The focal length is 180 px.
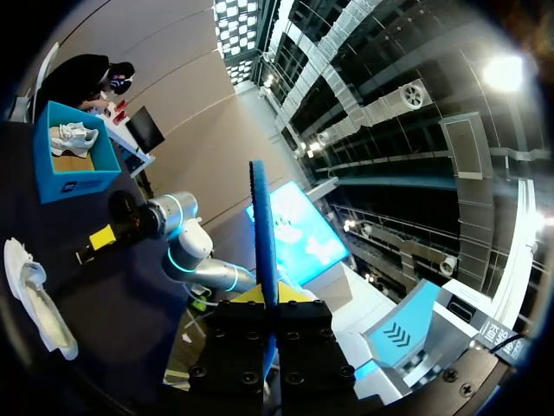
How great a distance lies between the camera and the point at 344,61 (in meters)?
3.165

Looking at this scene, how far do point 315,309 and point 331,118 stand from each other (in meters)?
6.016

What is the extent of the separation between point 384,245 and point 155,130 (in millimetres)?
7315

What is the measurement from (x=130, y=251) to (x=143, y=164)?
1.056 metres

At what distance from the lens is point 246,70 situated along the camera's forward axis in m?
5.276

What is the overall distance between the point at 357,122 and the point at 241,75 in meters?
4.721

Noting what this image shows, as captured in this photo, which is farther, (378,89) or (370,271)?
(370,271)

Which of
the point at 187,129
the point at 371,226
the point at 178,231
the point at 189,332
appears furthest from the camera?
the point at 371,226

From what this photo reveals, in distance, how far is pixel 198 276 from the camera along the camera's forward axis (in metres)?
0.467

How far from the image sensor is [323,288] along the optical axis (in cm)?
233.1

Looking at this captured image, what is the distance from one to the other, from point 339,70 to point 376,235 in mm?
5584

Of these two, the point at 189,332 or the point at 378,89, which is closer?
the point at 189,332

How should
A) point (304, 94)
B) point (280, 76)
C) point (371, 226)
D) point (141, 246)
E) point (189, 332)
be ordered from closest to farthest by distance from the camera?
point (141, 246) → point (189, 332) → point (304, 94) → point (280, 76) → point (371, 226)

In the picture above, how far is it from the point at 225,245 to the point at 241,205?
1.767 feet

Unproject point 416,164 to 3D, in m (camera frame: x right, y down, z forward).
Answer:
(3.560, -1.209, 3.477)

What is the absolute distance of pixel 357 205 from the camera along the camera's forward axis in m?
6.525

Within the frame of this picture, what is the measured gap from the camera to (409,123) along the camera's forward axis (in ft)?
9.869

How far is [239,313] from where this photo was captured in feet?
0.248

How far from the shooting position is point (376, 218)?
5.786 m

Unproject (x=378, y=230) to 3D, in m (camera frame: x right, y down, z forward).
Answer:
(3.729, 0.639, 5.842)

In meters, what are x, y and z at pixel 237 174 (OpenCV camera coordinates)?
(-0.479, -0.479, 2.267)

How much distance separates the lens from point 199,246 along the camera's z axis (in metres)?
0.428

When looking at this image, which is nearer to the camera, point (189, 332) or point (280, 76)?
point (189, 332)
